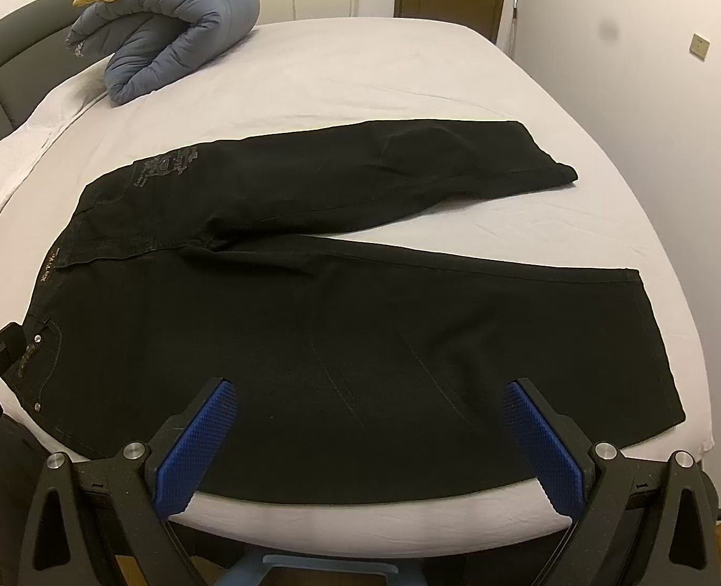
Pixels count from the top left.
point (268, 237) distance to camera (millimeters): 327
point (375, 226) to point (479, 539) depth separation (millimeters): 150
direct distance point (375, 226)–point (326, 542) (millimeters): 289
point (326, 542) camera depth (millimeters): 185
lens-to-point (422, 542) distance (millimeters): 183
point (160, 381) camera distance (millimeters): 241
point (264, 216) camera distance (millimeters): 330
